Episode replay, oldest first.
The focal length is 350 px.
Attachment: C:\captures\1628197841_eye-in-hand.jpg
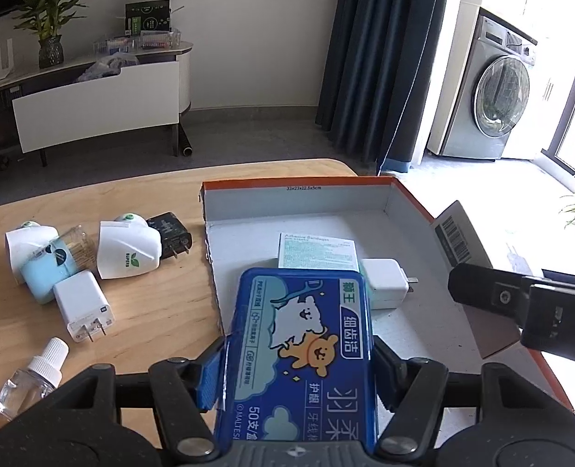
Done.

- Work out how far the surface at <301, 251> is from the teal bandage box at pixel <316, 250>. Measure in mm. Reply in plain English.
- approx 14 mm
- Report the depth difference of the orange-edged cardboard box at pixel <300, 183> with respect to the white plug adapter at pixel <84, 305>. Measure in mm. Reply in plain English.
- 139 mm farther.
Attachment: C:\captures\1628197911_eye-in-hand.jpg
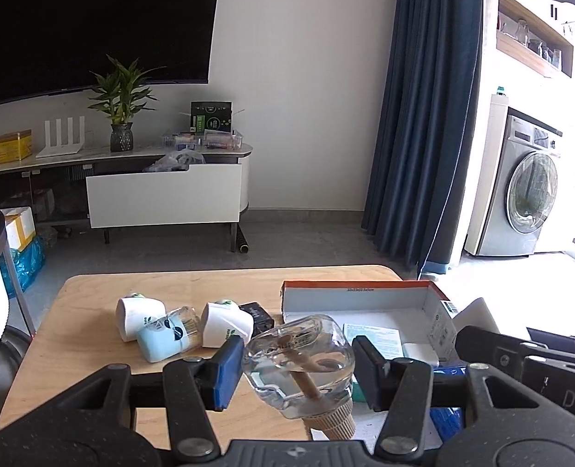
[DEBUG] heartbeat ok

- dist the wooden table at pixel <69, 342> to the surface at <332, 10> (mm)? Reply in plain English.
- Best guess: 1690 mm.
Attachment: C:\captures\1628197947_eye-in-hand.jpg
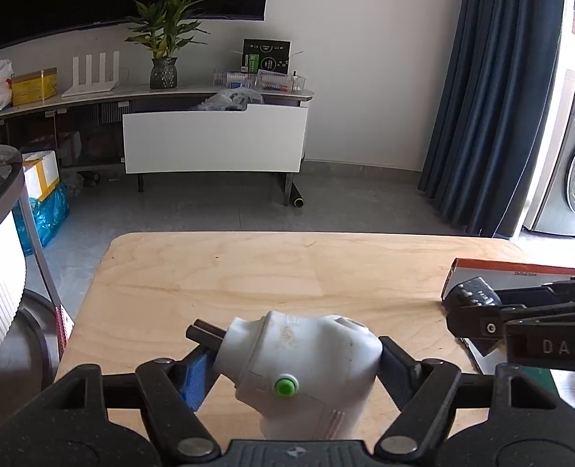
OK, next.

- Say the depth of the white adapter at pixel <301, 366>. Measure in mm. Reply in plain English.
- Somewhere near 115 mm.
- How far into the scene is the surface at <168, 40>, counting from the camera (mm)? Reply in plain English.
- The camera is 1030 mm from the surface at <168, 40>.
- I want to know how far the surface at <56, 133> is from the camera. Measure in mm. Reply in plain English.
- Somewhere near 988 mm.
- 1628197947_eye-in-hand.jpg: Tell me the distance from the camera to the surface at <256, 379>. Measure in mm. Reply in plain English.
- 114 mm or so.
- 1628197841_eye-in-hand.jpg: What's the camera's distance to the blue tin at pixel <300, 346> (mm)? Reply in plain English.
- I'd estimate 121 mm.
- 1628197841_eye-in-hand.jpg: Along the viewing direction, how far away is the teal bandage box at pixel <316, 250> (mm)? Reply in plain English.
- Roughly 291 mm.
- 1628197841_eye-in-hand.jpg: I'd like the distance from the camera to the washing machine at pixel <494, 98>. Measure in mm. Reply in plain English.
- Somewhere near 1437 mm.
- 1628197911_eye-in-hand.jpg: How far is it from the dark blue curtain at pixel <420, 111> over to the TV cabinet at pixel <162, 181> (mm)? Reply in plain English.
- It's about 1052 mm.
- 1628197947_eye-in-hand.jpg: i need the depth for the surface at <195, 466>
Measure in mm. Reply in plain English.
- It's 50 mm away.
